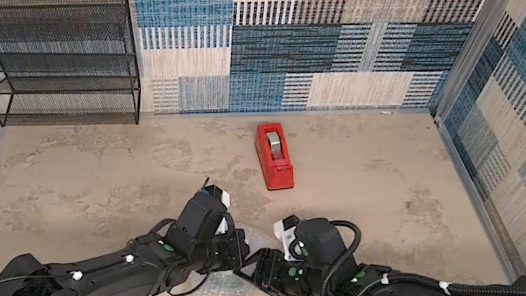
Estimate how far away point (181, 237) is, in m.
0.71
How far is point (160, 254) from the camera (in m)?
0.66
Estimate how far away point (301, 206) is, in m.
1.06
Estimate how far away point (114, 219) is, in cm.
104.0
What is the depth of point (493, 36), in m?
1.05
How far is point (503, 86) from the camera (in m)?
1.02
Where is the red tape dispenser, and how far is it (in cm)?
(270, 140), 108.0 cm
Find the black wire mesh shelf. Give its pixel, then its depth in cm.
(48, 55), 112.1 cm
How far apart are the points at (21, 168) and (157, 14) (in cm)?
48.7
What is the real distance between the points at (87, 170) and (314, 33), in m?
0.62
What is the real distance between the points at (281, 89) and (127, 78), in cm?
39.7
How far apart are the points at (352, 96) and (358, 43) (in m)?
0.17
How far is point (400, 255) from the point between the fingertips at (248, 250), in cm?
33.7
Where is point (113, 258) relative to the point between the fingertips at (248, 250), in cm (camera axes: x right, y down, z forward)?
-20.2, -4.6, -29.8
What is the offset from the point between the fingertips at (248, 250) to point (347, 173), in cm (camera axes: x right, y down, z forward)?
25.7, -13.9, 21.6
